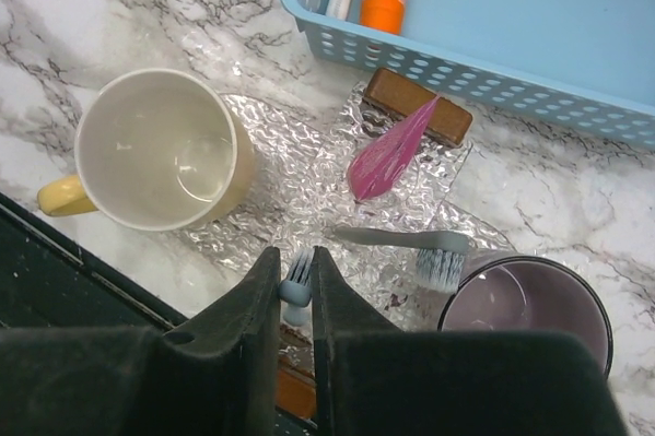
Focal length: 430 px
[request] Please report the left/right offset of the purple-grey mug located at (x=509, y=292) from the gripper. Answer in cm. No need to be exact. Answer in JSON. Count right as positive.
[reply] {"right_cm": 14}
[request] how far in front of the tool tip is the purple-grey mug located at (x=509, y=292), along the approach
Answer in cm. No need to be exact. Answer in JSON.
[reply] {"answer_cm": 6}
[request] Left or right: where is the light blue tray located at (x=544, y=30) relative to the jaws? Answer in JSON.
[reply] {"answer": "right"}
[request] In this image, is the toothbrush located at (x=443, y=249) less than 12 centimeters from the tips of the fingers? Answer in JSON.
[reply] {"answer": true}
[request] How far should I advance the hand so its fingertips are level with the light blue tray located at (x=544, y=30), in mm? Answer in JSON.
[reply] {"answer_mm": 209}
